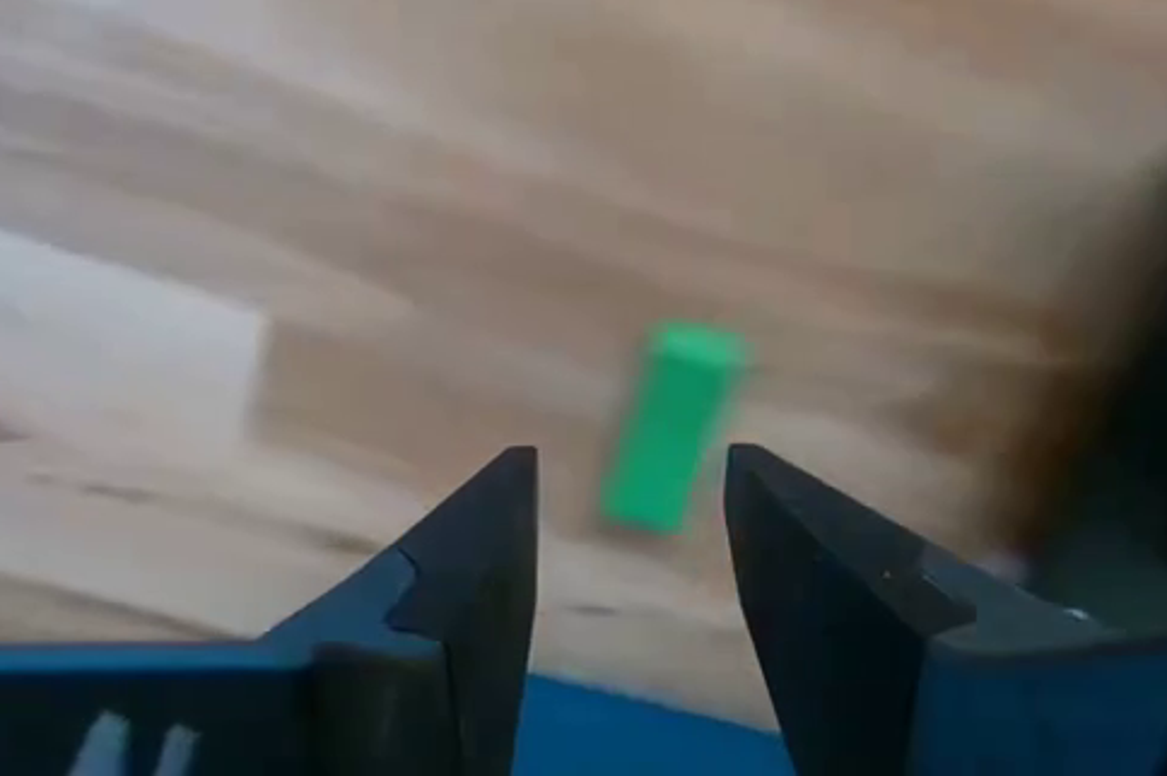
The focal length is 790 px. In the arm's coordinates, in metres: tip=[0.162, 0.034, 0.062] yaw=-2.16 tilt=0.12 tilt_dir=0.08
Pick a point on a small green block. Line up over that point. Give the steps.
Small green block: at (700, 355)
Where the gripper would land: (638, 336)
Gap right in the picture ≈ 0.014 m
Gap up in the picture ≈ -0.004 m
Picture right, in the arm's axes = (cos(yaw), sin(yaw)) = (cos(-2.16), sin(-2.16)) = (-0.556, -0.831)
Picture up, in the arm's axes = (-sin(yaw), cos(yaw)) = (0.831, -0.556)
Move = gap right × picture right + gap up × picture up = 0.014 × (-0.556, -0.831) + (-0.004) × (0.831, -0.556) = (-0.011, -0.009) m
Goal = tip + move = (0.162, 0.034) + (-0.011, -0.009) = (0.151, 0.025) m
Distance to move = √((-0.011)² + (-0.009)²) = 0.014 m
Already lined up (within 0.02 m)? 0.014 < 0.02, so yes
